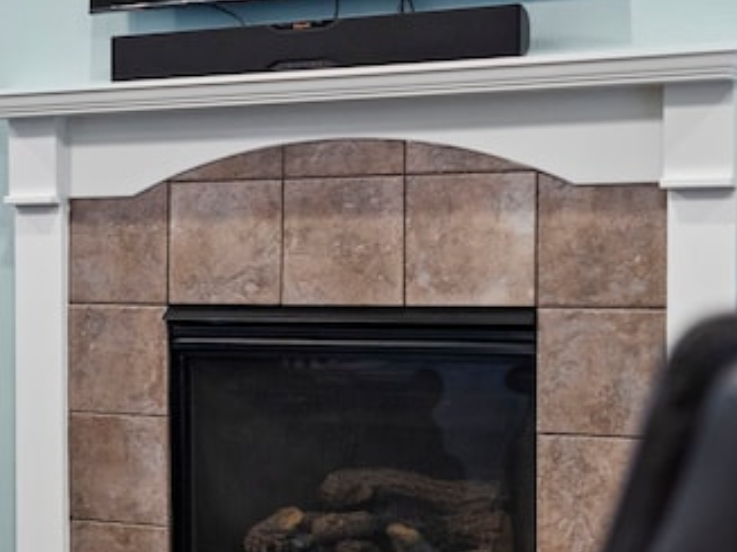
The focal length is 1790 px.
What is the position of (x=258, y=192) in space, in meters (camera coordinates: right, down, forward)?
(-0.25, -0.19, 4.03)

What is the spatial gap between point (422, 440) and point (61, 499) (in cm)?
95

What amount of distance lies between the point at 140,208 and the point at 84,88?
31 cm

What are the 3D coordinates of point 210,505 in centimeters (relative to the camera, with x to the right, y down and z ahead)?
(-37, 54, 417)

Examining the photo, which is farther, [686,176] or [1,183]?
[1,183]

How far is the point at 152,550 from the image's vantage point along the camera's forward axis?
4.18 m

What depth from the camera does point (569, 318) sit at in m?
3.71

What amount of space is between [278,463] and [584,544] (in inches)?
30.3

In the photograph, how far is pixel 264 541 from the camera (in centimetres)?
410

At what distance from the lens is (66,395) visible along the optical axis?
4.28 metres

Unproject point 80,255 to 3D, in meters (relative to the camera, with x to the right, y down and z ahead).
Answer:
(-0.69, -0.05, 4.26)

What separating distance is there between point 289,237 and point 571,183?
666 millimetres

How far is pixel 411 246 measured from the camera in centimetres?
387

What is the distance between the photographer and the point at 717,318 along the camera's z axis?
44.7 inches

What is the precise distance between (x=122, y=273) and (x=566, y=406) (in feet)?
3.73

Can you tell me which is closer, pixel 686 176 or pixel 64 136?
pixel 686 176

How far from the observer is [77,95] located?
410 centimetres

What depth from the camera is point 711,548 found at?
110 centimetres

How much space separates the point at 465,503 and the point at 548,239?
1.97 feet

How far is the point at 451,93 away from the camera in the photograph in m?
3.73
